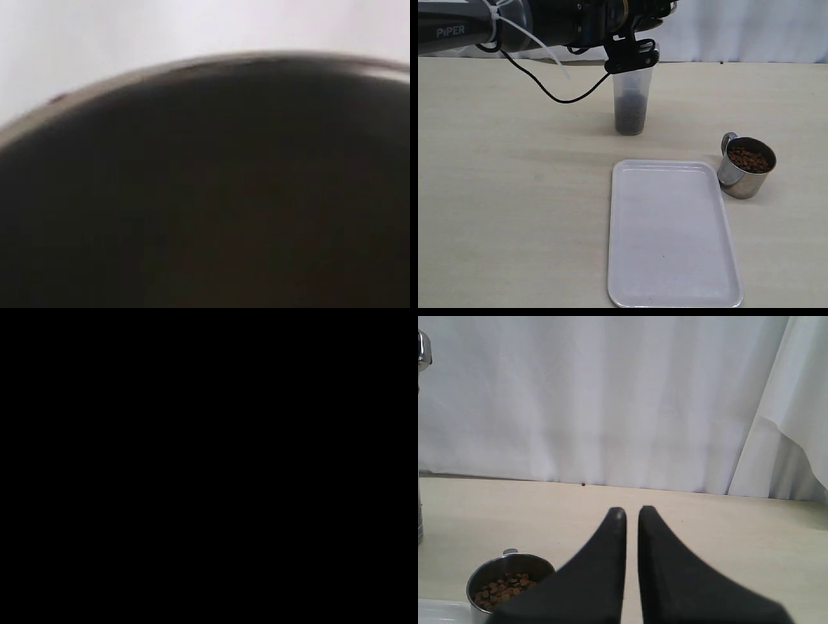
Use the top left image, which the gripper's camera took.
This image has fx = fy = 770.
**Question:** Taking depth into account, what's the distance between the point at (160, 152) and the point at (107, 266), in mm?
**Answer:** ~19 millimeters

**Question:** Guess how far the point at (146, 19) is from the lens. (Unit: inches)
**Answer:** ~14 inches

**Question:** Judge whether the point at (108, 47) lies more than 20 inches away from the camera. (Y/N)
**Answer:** N

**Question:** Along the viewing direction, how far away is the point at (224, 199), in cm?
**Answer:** ~11 centimeters

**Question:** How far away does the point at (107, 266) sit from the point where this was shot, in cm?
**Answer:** ~11 centimeters

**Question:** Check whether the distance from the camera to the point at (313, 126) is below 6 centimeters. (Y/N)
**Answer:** N

